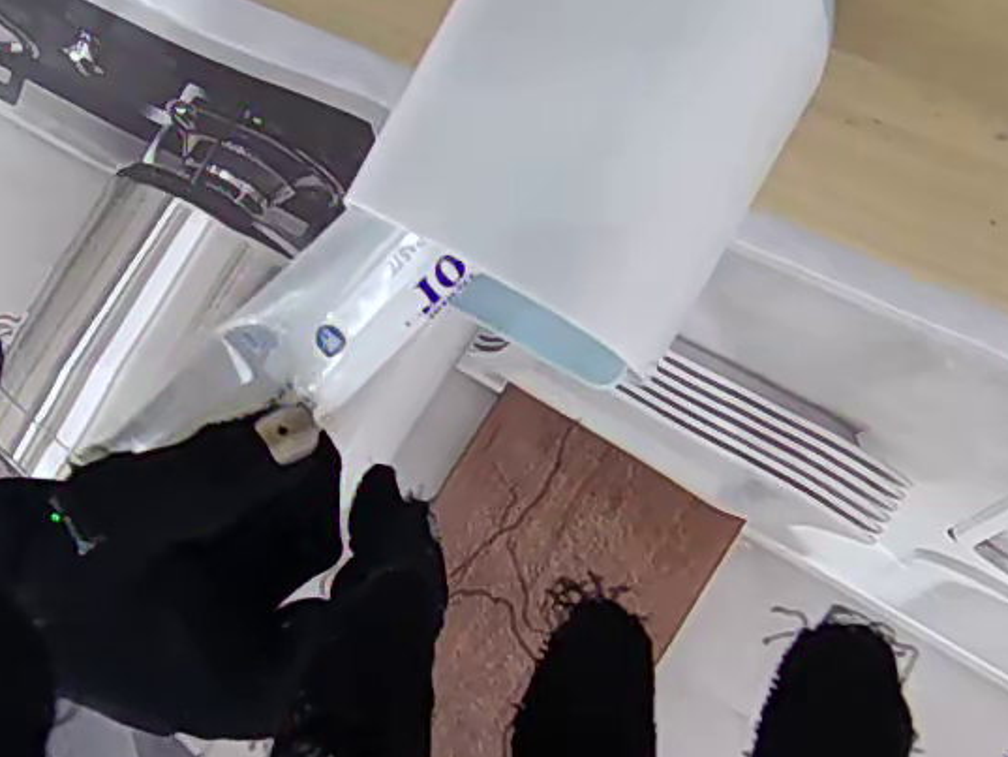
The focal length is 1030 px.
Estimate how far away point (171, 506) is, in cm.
26.8
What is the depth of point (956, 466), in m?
0.489
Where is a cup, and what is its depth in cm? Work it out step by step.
Location: (601, 102)
Opposite edges: (452, 3), (762, 180)
Span in the image = sqrt((762 - 452)**2 + (180 - 3)**2) = 357 px
Actual span ~ 9.3 cm
Depth = focal length * actual span / span in the image = 1030 * 9.3 / 357 = 26.8 cm
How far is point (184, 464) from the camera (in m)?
0.269
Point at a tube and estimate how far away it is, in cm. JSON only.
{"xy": [350, 327], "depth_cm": 27.4}
